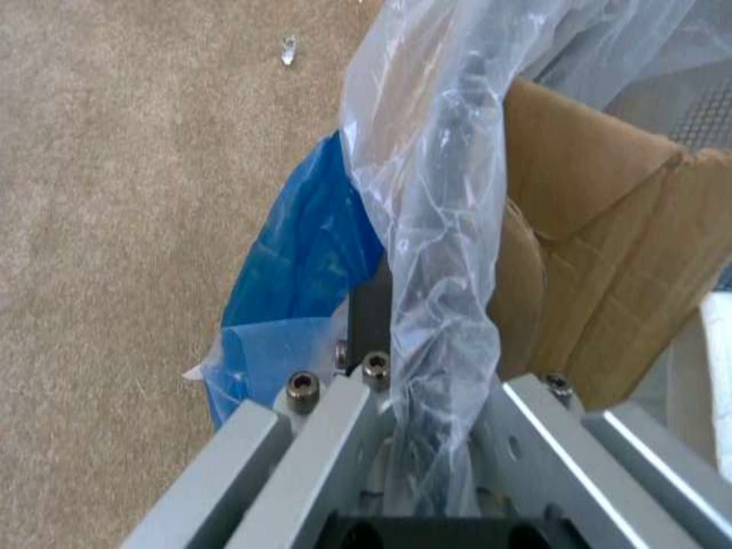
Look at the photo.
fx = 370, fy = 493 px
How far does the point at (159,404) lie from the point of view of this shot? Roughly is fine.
~37 centimeters
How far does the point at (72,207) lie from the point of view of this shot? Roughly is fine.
~41 centimeters
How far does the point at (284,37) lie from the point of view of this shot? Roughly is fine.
~54 centimeters
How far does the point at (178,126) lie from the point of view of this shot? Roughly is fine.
~46 centimeters
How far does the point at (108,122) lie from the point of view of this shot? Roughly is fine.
~45 centimeters
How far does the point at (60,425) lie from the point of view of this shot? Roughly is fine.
~35 centimeters
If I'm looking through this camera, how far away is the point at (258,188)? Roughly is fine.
~46 centimeters
